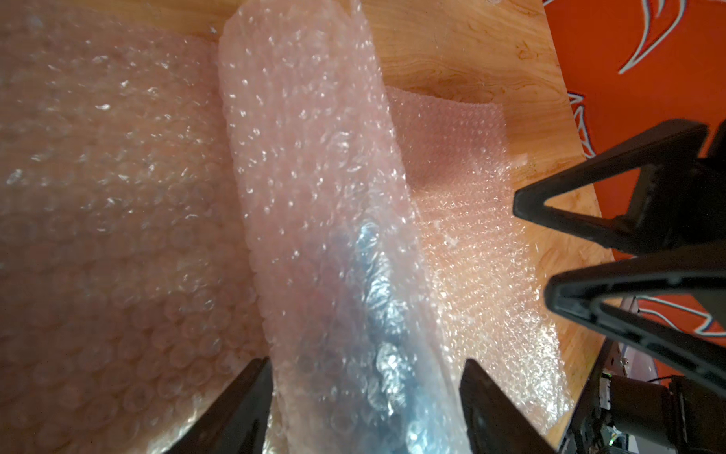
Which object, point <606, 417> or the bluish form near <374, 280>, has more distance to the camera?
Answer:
point <606, 417>
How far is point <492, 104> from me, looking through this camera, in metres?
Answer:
approximately 0.309 metres
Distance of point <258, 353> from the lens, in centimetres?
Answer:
approximately 13.3 centimetres
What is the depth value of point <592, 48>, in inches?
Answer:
approximately 19.8 inches
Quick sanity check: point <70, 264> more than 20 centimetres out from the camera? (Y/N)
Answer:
N
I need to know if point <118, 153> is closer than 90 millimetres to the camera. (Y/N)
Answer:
N
